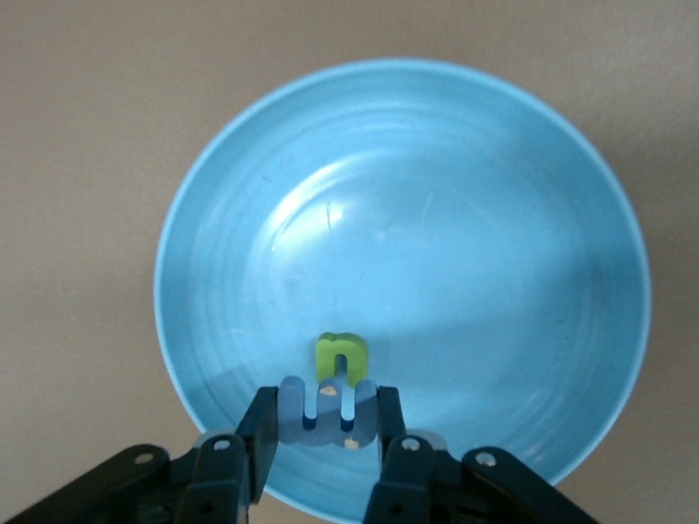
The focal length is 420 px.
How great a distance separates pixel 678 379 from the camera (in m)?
0.191

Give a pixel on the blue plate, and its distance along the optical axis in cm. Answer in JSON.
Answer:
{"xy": [437, 218], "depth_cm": 18.3}

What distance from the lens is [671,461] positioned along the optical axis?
19.9cm

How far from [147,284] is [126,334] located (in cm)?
3.0

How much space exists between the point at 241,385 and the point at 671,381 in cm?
19.9

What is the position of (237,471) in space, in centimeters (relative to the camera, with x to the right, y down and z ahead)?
(-2.8, 5.0, 10.3)

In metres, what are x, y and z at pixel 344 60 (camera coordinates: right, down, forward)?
(-0.004, -0.088, 0.179)

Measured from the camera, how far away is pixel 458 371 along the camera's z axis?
0.638 feet

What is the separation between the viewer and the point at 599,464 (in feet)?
0.665

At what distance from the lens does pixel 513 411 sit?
0.192m

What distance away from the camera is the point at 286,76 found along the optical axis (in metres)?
0.183

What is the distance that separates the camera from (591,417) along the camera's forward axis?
17.2cm

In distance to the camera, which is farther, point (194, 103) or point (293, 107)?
point (194, 103)

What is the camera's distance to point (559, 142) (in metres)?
0.154

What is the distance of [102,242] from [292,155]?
107 millimetres

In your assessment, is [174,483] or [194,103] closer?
[174,483]

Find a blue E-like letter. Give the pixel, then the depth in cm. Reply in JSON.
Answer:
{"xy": [328, 420], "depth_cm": 14.9}

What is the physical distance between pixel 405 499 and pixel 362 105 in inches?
5.51
